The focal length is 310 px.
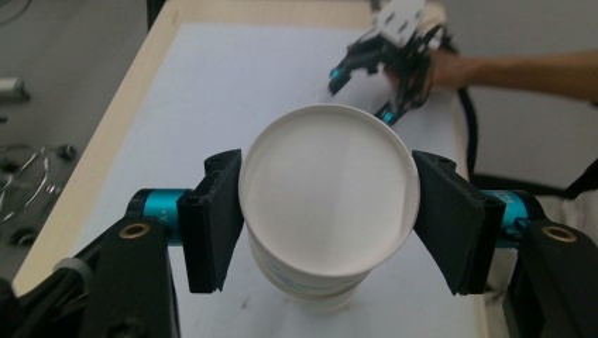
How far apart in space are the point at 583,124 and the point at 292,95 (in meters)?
1.249

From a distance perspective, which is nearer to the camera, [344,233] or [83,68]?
[344,233]

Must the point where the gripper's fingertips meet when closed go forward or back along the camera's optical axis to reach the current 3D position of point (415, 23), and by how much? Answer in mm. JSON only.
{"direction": "forward", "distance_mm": 223}

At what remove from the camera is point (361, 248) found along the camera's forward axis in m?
0.088

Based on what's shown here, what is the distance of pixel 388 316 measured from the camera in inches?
13.42

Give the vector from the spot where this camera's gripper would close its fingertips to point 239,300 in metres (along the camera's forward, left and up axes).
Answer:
(0.243, 0.080, -0.146)

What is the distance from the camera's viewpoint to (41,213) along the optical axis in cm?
112.8

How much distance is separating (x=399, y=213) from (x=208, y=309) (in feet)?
1.086

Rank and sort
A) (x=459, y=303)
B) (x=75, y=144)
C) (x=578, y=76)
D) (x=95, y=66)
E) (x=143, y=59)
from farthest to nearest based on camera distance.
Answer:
(x=95, y=66), (x=75, y=144), (x=143, y=59), (x=578, y=76), (x=459, y=303)

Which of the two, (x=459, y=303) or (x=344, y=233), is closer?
(x=344, y=233)

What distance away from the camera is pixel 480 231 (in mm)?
72

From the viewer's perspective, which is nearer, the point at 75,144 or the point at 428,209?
the point at 428,209

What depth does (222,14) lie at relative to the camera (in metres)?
0.629

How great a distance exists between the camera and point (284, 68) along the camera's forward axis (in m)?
0.543

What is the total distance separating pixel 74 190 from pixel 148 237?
0.475 m

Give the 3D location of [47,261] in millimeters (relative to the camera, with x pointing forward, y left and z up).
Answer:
(393, 326, -119)

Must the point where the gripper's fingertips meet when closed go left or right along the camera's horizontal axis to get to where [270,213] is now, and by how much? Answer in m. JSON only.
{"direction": "left", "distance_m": 0.018}

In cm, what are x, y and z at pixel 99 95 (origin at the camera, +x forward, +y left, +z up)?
(137.0, 90.1, 33.5)

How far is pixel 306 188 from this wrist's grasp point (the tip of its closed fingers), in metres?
0.021

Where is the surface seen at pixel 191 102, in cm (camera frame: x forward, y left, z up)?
(51.5, 18.2, 11.3)

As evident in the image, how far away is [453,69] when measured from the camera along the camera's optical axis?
0.419 m

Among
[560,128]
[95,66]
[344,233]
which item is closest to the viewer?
[344,233]

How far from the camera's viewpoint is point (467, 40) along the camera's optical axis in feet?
4.350

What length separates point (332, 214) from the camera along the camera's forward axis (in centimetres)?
9.2

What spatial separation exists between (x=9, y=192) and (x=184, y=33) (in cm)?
109.9

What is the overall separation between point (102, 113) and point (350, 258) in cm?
152.7

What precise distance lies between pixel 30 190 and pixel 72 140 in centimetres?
24.2
